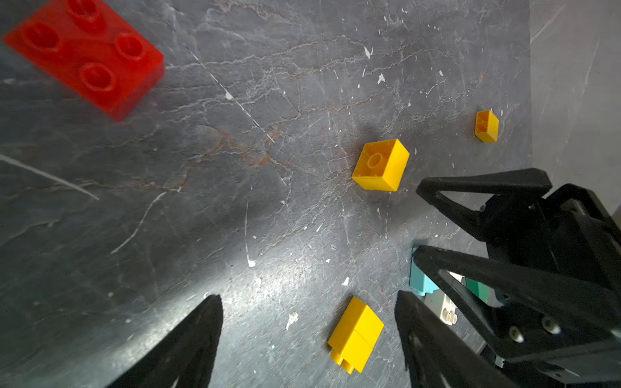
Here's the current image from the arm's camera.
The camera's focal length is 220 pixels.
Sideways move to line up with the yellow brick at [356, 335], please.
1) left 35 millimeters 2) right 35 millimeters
2) right 35 millimeters
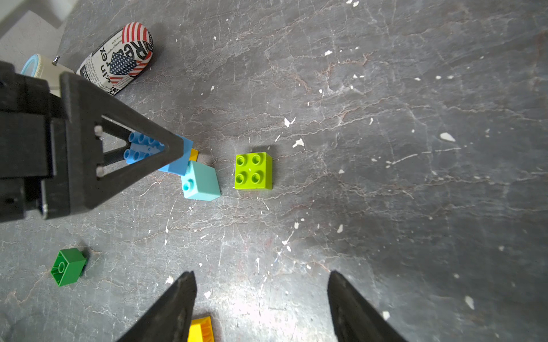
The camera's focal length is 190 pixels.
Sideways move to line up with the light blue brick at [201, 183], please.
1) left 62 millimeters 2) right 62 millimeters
1) left 62 millimeters
